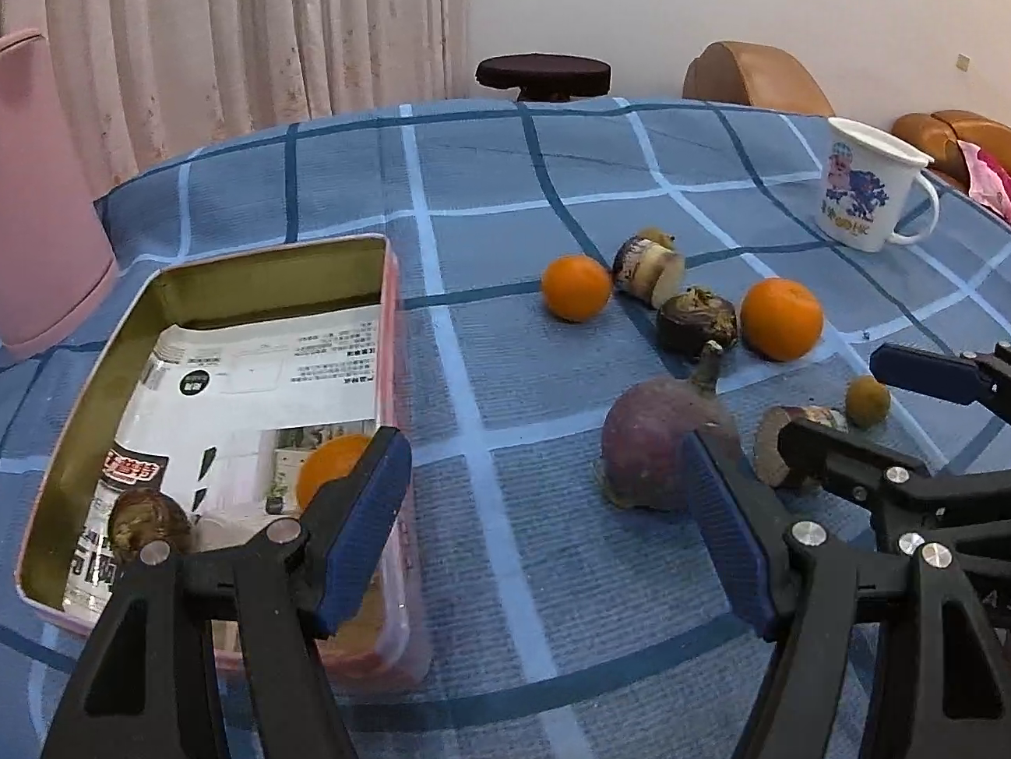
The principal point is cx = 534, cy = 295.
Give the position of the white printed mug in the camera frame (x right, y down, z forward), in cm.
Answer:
26.5, -11.4, 30.6
